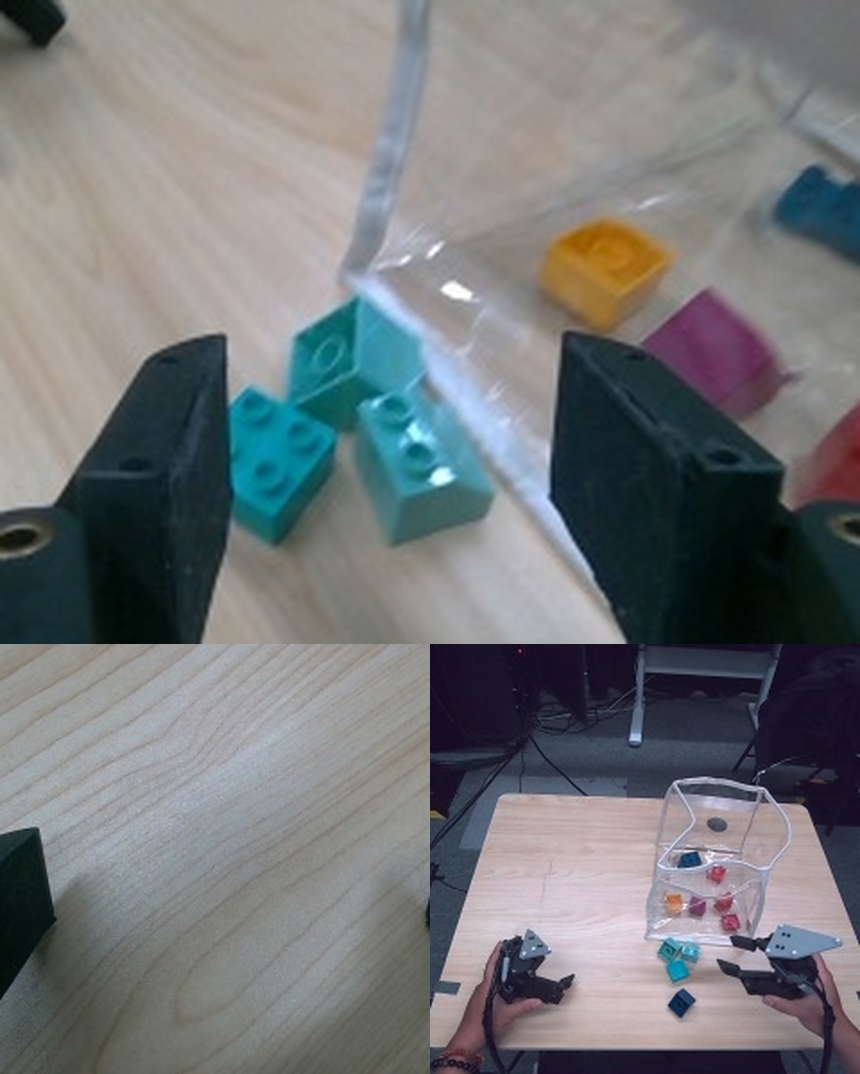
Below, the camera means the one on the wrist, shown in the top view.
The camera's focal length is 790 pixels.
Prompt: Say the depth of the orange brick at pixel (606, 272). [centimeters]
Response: 26.6 cm

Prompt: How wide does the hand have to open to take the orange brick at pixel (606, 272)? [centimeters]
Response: 3.5 cm

